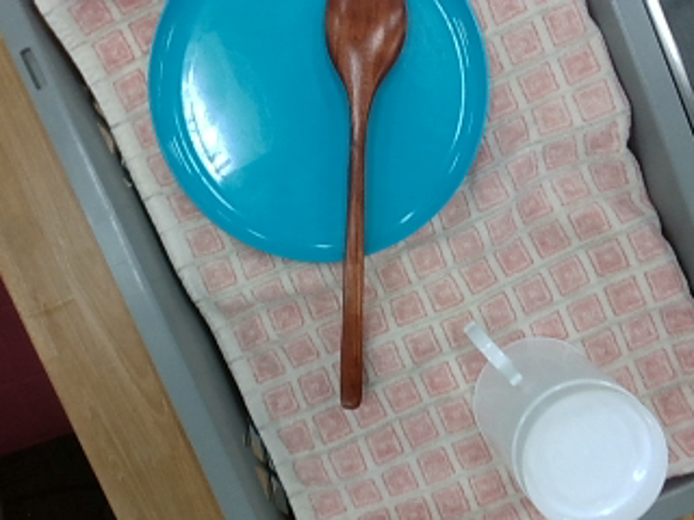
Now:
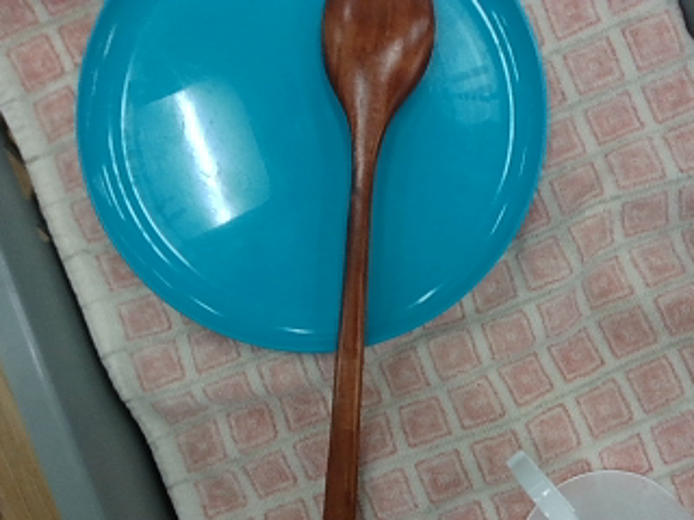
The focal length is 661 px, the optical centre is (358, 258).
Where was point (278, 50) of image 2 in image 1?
[293, 41]
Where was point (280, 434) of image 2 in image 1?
[306, 322]
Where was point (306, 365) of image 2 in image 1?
[323, 271]
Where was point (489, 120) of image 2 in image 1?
[447, 86]
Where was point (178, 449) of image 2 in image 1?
[232, 334]
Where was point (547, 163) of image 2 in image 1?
[491, 117]
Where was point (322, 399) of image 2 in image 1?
[334, 297]
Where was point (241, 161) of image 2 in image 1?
[269, 123]
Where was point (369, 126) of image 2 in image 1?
[362, 95]
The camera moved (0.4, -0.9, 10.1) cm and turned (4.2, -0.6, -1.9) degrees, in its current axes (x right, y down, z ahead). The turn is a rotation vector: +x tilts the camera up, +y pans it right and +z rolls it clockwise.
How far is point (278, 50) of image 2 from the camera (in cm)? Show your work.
In image 1: (293, 41)
Lens distortion: small
With the camera's turn undone = (293, 41) rotated by (-4.2, 0.6, 1.9) degrees = (308, 92)
Disparity in y = 92 − 50 = 42 px
Pixels from centre = 92 − 258 = -166 px
Depth = (focal length × move down − pixels from centre × move ahead) / disparity = (661 × (-0.9) − (-166) × 10.1) / 42 = (-594.9 − (-1676.6)) / 42 = 1081.7 / 42 = 25.8 cm
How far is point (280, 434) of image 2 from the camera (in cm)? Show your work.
In image 1: (306, 322)
Lens distortion: small
With the camera's turn undone = (306, 322) rotated by (-4.2, 0.6, 1.9) degrees = (310, 370)
Disparity in y = 370 − 434 = -64 px
Pixels from centre = 370 − 258 = 112 px
Depth = (focal length × move down − pixels from centre × move ahead) / disparity = (661 × (-0.9) − 112 × 10.1) / (-64) = (-594.9 − 1131.2) / (-64) = -1726.1 / (-64) = 27.0 cm
